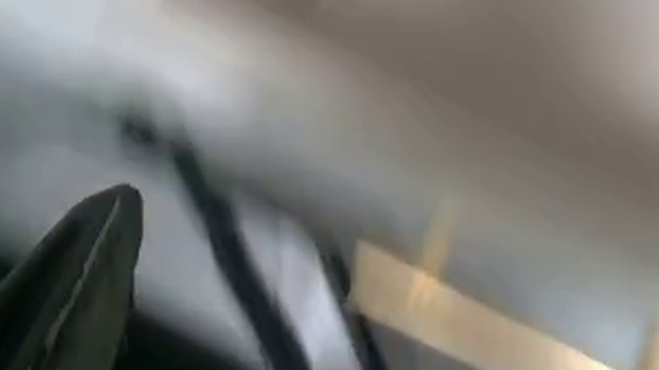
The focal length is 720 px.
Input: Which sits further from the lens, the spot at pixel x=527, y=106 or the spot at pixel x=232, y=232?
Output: The spot at pixel x=232, y=232.
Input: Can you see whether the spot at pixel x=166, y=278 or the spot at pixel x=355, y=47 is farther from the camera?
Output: The spot at pixel x=166, y=278.
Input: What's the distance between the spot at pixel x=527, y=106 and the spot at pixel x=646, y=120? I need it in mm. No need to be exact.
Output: 64 mm.
